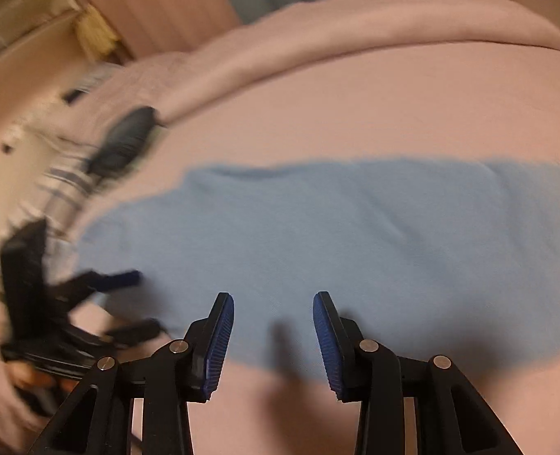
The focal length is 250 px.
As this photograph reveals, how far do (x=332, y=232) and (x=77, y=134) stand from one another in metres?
1.047

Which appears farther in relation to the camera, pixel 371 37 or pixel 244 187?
pixel 371 37

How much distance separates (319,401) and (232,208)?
20.7 cm

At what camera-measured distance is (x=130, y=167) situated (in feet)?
1.731

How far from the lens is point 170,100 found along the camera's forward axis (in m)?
0.591

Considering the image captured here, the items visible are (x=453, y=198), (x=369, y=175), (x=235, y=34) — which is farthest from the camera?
(x=235, y=34)

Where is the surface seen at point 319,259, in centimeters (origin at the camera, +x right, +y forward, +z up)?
(3.0, 19.1, -2.5)

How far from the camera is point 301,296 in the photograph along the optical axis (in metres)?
0.180

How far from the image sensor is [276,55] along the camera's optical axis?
1.432 ft

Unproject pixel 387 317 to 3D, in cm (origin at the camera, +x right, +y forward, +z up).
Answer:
(6.8, 14.3, -5.6)

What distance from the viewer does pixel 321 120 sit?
31.5 centimetres

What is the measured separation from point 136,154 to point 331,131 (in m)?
0.473

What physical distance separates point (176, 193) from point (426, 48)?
20.62 inches

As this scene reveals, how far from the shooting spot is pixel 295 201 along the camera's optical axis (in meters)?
0.238

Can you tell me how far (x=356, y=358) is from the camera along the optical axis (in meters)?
0.076

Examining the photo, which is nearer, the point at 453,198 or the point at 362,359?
the point at 362,359

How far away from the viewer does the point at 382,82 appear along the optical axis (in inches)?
12.26

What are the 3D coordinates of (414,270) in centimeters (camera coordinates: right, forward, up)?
(9.1, 15.1, -2.8)

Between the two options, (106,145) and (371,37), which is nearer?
(371,37)

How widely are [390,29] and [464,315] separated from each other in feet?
1.567

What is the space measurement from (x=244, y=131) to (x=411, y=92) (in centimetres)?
26.8

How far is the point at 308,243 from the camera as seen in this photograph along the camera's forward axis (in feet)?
0.669

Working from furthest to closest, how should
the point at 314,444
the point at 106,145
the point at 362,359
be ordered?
the point at 106,145 > the point at 314,444 > the point at 362,359
